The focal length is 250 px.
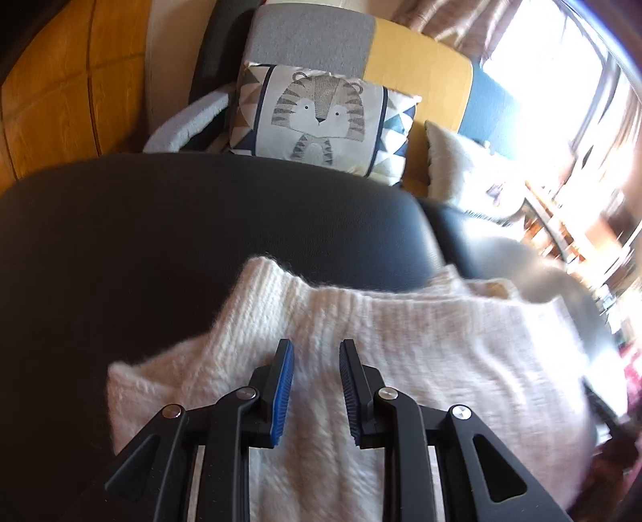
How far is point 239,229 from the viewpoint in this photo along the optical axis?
0.208 meters

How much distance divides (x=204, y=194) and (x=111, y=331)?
0.162m

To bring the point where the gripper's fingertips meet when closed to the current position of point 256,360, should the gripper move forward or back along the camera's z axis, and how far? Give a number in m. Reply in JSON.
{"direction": "back", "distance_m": 0.019}

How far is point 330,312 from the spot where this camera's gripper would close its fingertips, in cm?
2.1

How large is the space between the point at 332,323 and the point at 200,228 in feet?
0.483

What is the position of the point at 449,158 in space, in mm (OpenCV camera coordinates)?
(406, -371, 602)

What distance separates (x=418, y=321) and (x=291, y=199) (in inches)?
6.84

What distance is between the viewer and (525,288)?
0.266m

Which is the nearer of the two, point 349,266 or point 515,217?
point 349,266

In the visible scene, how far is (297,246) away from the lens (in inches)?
8.28

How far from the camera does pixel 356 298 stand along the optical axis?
15.0cm

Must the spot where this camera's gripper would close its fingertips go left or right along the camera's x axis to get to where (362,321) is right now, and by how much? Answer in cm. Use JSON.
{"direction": "right", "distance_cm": 2.7}

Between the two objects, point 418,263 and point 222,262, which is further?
point 418,263

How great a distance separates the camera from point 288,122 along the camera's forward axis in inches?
21.25

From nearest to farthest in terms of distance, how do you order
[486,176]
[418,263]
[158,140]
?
[418,263]
[158,140]
[486,176]

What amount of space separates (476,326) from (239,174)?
278mm

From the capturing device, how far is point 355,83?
1.668 feet

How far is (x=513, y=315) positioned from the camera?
0.512ft

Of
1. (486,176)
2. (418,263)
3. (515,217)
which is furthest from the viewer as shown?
(515,217)

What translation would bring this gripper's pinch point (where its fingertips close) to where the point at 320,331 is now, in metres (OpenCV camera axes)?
(0.003, -0.007, 0.002)

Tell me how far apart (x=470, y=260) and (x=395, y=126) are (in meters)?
0.505

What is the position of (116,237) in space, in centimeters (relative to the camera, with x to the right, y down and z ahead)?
(-19.0, -4.0, 17.4)

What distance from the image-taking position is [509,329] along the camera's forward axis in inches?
5.81

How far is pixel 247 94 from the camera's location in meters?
0.504

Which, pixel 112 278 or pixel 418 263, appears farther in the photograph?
pixel 418 263

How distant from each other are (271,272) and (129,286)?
0.122 m

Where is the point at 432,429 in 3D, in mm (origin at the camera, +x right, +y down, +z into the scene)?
(38, 48, 63)
